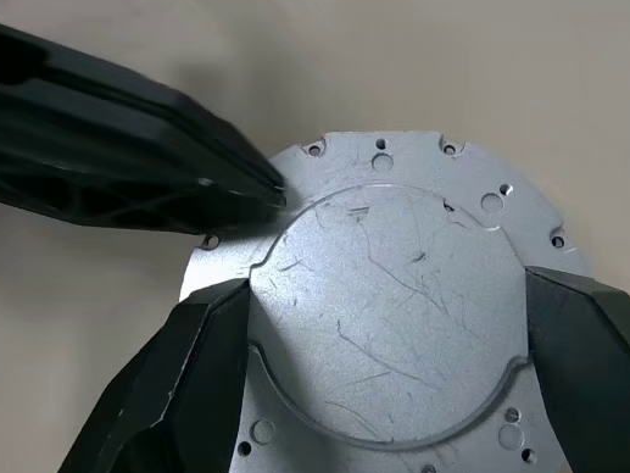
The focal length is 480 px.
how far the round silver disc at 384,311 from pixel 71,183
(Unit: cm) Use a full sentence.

The round silver disc at 384,311 and pixel 71,183 sit about 6 cm from each other.

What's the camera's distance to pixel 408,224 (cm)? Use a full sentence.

From where the picture was taken, pixel 408,224 is about 10 cm away.

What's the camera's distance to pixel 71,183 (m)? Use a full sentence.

The estimated depth of pixel 71,183 from the camera is 0.09 m.

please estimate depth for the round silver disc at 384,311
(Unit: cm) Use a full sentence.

Seen from the camera, the round silver disc at 384,311 lies at a depth of 9 cm.

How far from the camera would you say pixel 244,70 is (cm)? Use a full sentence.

The camera sees pixel 244,70 at a depth of 16 cm.

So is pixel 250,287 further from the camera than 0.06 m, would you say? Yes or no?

Yes.

